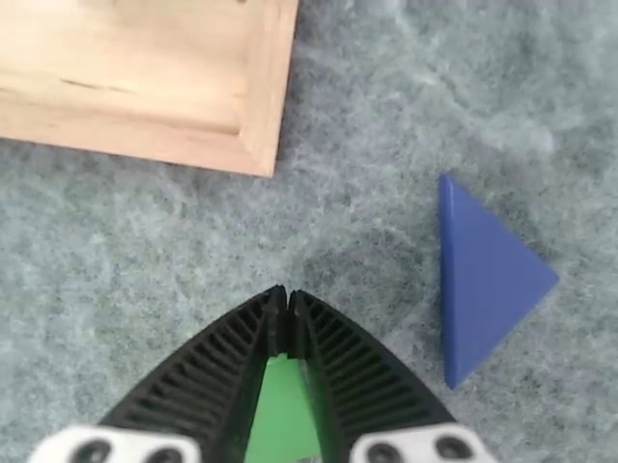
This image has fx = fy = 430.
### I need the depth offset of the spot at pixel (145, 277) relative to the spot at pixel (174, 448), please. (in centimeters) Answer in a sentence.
Measured from the camera, the spot at pixel (145, 277) sits behind the spot at pixel (174, 448) by 5.9 cm.

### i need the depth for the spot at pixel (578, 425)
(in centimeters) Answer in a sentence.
The depth of the spot at pixel (578, 425) is 15.7 cm.

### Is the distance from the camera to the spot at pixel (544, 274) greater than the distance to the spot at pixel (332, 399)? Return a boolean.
True

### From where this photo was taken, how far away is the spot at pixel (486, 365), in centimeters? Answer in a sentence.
The camera depth at the spot at pixel (486, 365) is 14.8 cm.

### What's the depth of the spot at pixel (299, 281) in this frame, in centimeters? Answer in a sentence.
The camera depth at the spot at pixel (299, 281) is 13.6 cm.

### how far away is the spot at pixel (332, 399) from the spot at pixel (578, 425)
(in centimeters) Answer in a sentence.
A string stretched from the spot at pixel (578, 425) to the spot at pixel (332, 399) would measure 12.0 cm.

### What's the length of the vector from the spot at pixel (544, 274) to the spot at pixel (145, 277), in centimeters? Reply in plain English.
Straight-line distance, the spot at pixel (544, 274) to the spot at pixel (145, 277): 12.0 cm.

